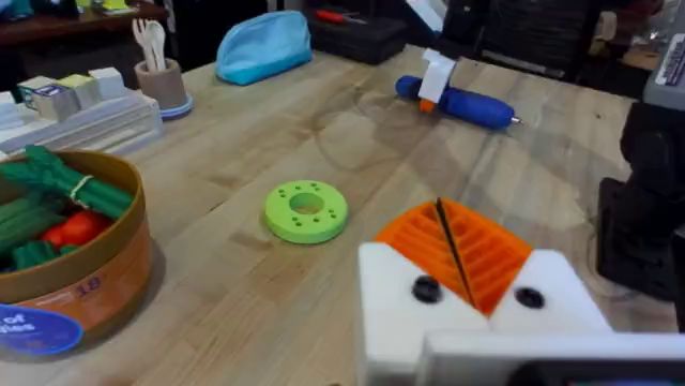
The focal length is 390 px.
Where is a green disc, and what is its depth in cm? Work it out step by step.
Location: (305, 208)
Endpoints: (264, 212), (347, 212)
Size in pixels = 347 - 264 = 83 px
Physical size ~ 8.6 cm
Distance from the camera = focal length * physical size / size in pixels = 390 * 8.6 / 83 = 40.4 cm
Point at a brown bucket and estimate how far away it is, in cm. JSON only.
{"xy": [87, 285], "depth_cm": 25.5}
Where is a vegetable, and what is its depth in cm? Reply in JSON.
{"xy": [87, 224], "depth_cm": 30.1}
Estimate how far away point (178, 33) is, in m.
2.438
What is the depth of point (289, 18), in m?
0.743
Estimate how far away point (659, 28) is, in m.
1.502
